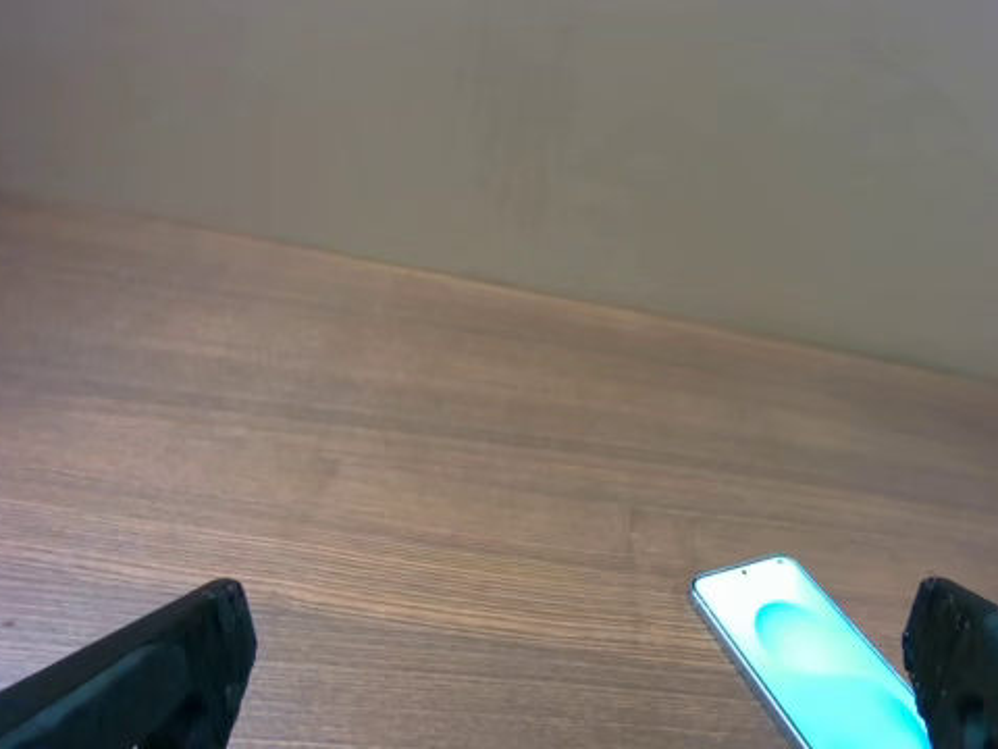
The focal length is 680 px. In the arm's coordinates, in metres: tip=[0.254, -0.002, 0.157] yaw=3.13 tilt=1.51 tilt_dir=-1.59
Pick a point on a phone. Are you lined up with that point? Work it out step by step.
Phone: at (841, 704)
Spot straight below the gripper: below the picture
Error right in the picture ≈ 0.153 m
Error up in the picture ≈ 0.119 m
Picture right, in the arm's axes = (cos(yaw), sin(yaw)) = (cos(3.13), sin(3.13)) = (-1.000, 0.012)
Picture up, in the arm's axes = (-sin(yaw), cos(yaw)) = (-0.012, -1.000)
Move = error right × picture right + error up × picture up = 0.153 × (-1.000, 0.012) + 0.119 × (-0.012, -1.000) = (-0.154, -0.117) m
New position = tip + move = (0.254, -0.002) + (-0.154, -0.117) = (0.100, -0.119) m
Distance to move = √((-0.154)² + (-0.117)²) = 0.193 m
Lined up (within 0.02 m)? 0.193 ≥ 0.02, so no
